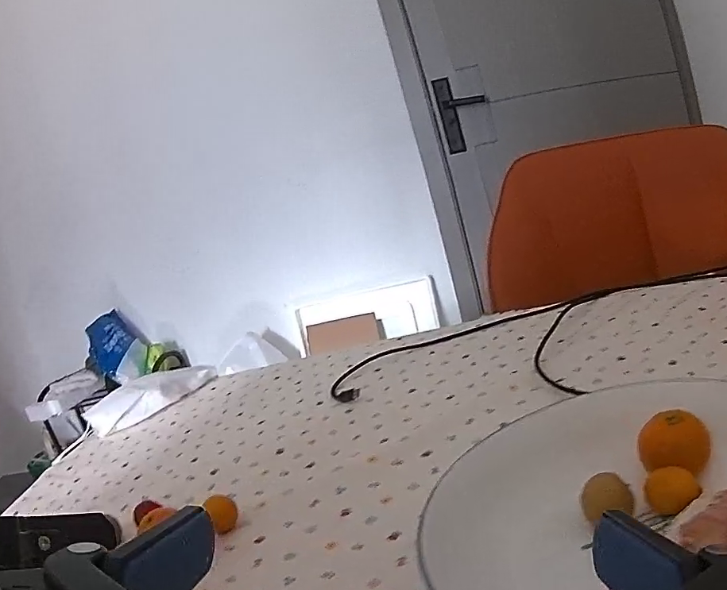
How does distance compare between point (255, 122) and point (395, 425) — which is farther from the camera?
point (255, 122)

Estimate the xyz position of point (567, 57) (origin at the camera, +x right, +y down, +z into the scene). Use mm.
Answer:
(595, -731, 1613)

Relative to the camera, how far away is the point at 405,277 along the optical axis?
74.59 inches

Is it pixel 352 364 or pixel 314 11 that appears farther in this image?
pixel 314 11

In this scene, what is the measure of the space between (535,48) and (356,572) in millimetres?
1695

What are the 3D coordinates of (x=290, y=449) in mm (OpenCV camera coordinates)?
(-58, 119, 451)

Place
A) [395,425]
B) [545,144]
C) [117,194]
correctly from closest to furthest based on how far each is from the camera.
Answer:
[395,425] < [545,144] < [117,194]

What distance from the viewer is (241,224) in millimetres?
1949

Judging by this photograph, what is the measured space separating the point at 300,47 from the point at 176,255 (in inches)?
32.39

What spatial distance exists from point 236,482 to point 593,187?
63.1cm

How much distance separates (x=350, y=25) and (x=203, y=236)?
85.1cm

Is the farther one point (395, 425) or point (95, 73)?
point (95, 73)

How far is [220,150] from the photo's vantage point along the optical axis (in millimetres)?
1895

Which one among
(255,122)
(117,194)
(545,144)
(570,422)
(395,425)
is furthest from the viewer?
(117,194)

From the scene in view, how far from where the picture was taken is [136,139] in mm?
1930

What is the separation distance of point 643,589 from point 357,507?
0.27 m

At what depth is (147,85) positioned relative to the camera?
187.2 centimetres

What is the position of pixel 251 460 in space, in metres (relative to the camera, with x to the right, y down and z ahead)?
(-0.090, 0.129, 0.451)

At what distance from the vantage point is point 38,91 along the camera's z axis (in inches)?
76.19

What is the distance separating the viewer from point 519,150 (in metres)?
1.71

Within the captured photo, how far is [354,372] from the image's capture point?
585mm

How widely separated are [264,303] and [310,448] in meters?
1.59

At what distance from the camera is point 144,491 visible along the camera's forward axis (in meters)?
0.44
